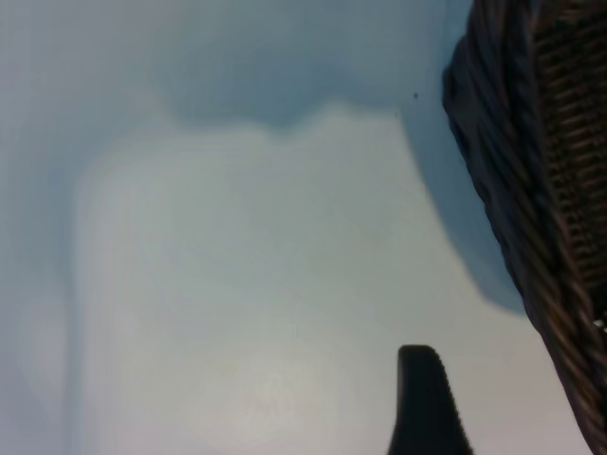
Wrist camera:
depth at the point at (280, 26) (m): 0.266
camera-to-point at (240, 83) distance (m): 0.271
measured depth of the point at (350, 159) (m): 0.276
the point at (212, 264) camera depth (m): 0.288
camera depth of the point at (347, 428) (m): 0.301
